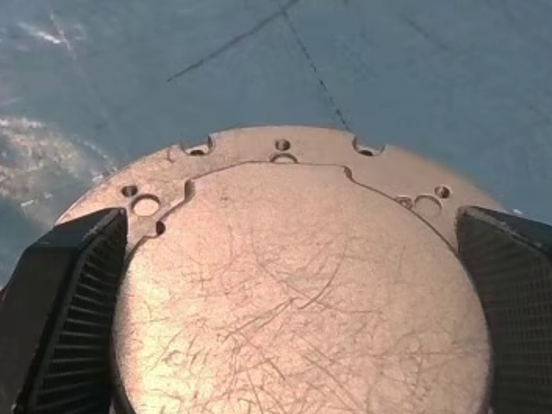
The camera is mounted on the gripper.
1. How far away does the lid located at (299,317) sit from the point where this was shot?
The lid located at (299,317) sits about 9.1 cm away.
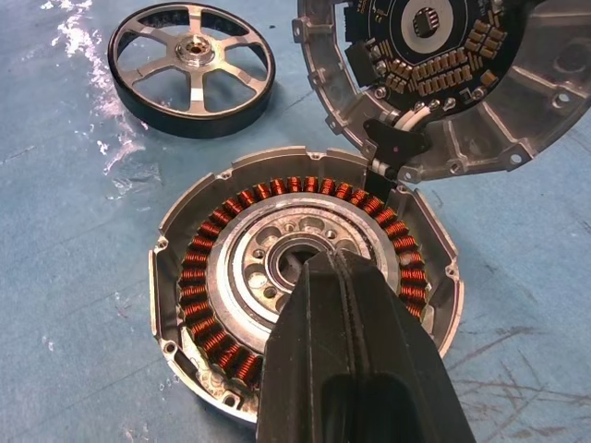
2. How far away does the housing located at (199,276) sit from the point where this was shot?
The housing located at (199,276) sits about 11.8 cm away.
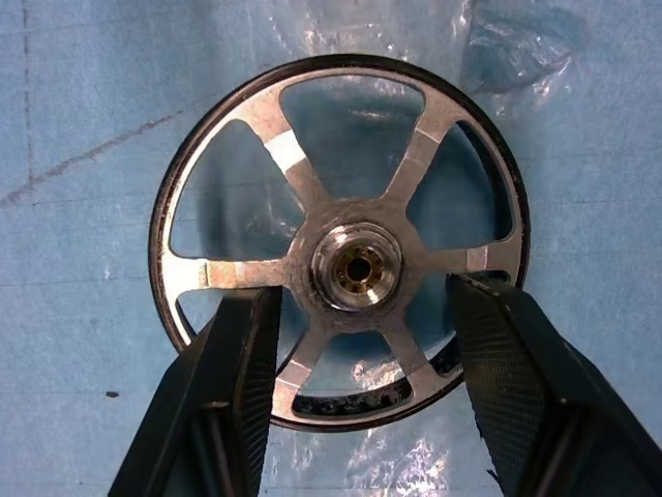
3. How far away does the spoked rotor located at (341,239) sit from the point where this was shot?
The spoked rotor located at (341,239) sits about 9.3 cm away.
